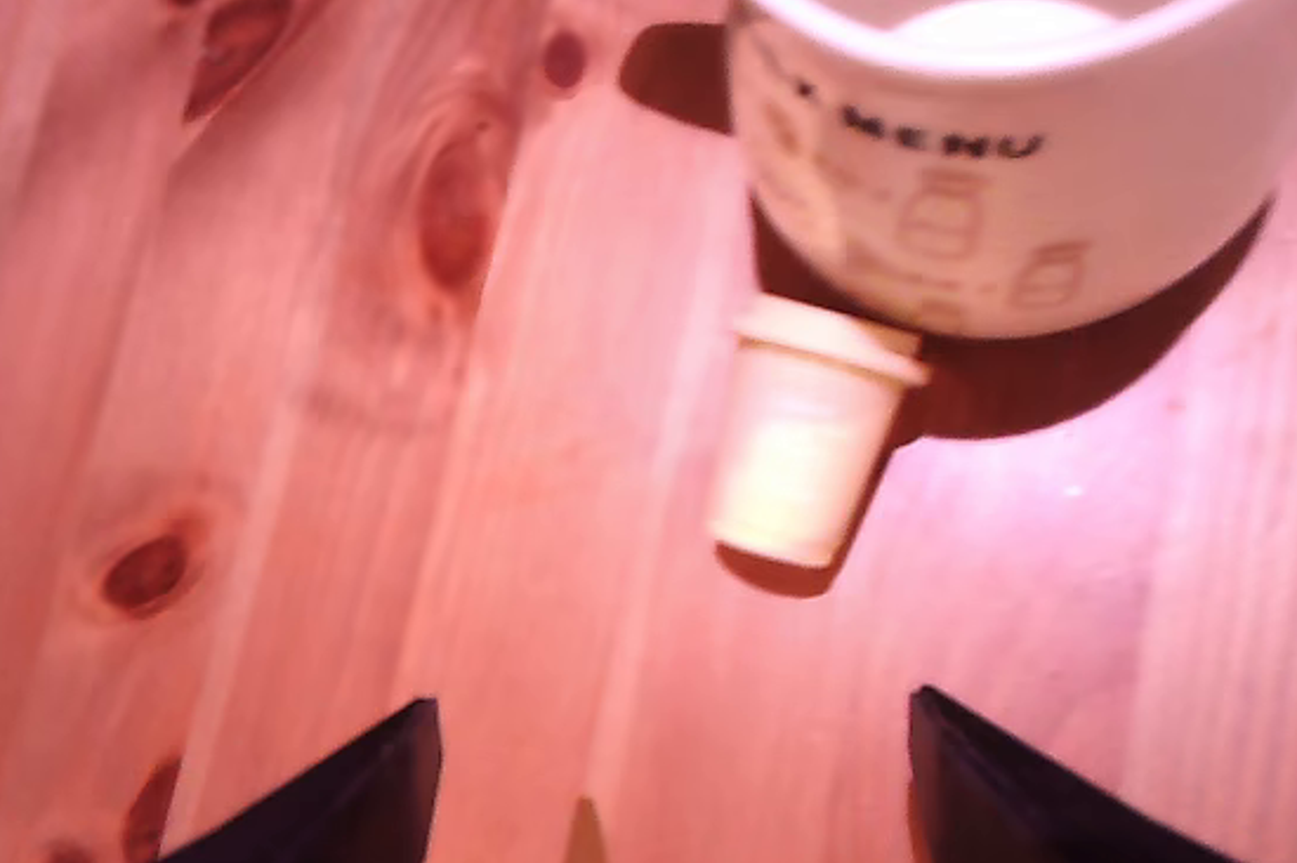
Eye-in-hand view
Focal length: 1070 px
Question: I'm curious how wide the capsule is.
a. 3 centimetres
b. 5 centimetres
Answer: a

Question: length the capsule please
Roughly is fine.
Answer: 4 centimetres

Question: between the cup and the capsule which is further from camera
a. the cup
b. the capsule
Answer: b

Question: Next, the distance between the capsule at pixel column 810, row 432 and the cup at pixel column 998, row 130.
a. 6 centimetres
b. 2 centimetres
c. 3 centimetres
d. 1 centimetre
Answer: a

